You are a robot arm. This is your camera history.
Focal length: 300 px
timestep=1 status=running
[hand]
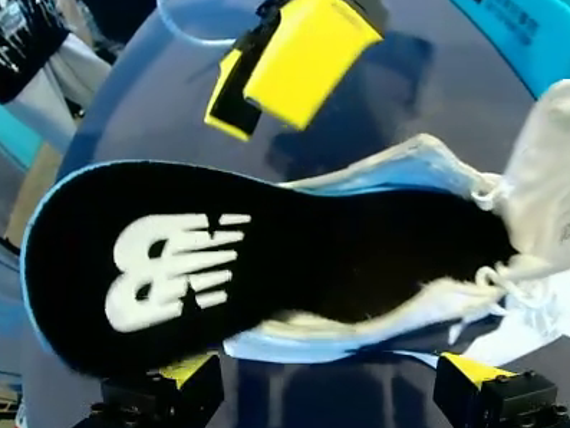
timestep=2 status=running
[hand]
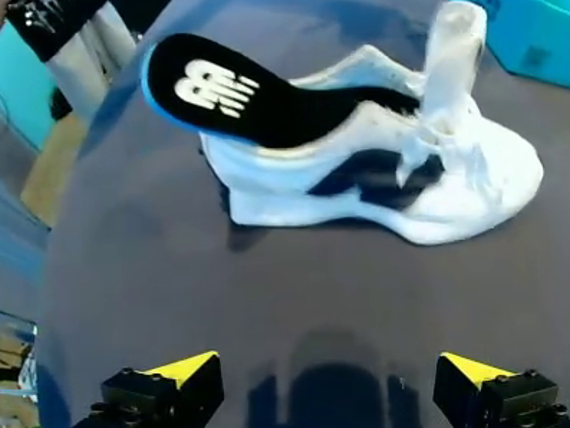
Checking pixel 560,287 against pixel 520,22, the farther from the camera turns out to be pixel 520,22.
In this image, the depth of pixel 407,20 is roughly 16.1 inches.
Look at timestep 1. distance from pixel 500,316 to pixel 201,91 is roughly 14.5 inches
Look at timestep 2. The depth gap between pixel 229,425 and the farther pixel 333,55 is 7.1 inches.
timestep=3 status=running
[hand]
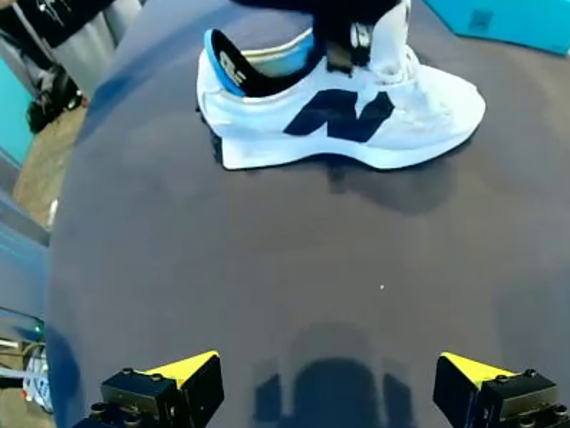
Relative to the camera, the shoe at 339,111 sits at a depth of 9.7 inches.
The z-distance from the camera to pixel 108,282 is 11.1 inches.
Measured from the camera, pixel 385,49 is 8.0 inches away.
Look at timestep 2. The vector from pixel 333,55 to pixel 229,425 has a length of 17.1 inches.
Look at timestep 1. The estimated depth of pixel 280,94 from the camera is 3.4 inches.
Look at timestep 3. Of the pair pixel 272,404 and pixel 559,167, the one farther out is pixel 559,167.
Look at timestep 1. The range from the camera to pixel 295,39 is 3.1 inches.
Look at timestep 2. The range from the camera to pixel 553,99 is 11.6 inches.
